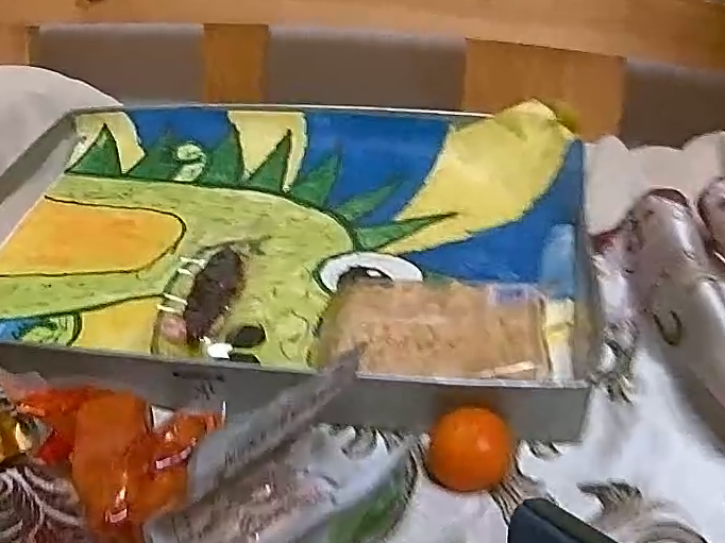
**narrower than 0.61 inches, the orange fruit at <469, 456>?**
No.

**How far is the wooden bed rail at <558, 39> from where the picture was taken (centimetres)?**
Approximately 50.3 centimetres.

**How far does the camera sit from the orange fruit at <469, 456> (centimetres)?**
It's roughly 29.4 centimetres from the lens.

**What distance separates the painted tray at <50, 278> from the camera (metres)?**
The painted tray at <50, 278> sits about 0.459 metres away.

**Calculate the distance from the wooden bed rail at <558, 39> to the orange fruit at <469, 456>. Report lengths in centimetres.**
Around 34.7 centimetres.

